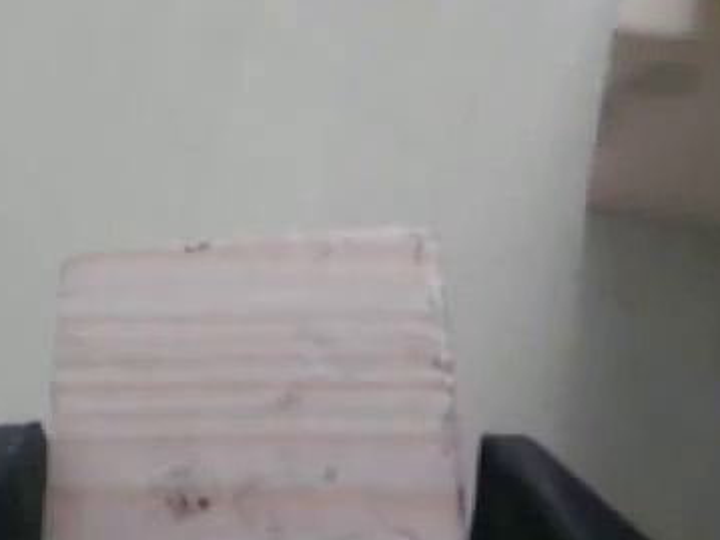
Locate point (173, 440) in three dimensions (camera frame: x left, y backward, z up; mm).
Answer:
(22, -115, -20)

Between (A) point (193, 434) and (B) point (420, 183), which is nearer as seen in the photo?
(A) point (193, 434)

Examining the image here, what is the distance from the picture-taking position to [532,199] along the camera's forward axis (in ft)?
0.755

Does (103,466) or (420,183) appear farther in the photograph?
(420,183)

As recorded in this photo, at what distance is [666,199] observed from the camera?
211 mm

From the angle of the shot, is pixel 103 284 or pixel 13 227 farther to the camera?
pixel 13 227

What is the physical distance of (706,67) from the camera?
0.511ft

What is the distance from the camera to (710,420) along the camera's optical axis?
0.697 feet

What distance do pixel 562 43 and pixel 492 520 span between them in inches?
6.03

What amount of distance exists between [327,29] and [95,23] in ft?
0.214

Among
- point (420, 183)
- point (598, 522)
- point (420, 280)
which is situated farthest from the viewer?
point (420, 183)

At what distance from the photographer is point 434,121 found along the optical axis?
239 mm

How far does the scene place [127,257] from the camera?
12.4cm

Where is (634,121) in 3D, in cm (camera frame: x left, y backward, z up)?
(-4.8, -17.8, 2.6)

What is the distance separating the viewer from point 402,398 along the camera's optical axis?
0.115 m

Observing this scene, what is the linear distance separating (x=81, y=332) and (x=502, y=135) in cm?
13.9

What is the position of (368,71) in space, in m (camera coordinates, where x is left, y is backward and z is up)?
(-0.002, -0.245, 0.049)

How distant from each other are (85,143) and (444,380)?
0.166 meters

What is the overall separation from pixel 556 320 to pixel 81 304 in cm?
12.7

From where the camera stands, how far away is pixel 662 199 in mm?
211

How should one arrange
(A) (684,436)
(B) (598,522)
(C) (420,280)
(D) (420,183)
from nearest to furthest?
(B) (598,522) < (C) (420,280) < (A) (684,436) < (D) (420,183)

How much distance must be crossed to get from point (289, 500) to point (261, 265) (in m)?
0.029

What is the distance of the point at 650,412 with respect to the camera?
0.215 meters
